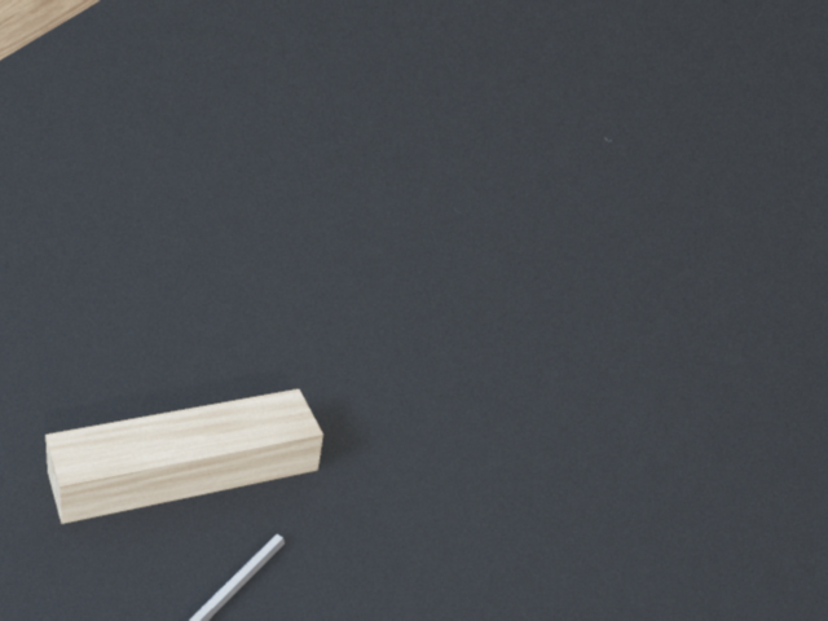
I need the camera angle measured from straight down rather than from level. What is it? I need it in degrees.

53

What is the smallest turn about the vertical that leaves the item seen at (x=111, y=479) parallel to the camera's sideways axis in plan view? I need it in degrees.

25

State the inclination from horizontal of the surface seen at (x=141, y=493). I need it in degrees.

90

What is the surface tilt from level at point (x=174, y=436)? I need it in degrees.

0

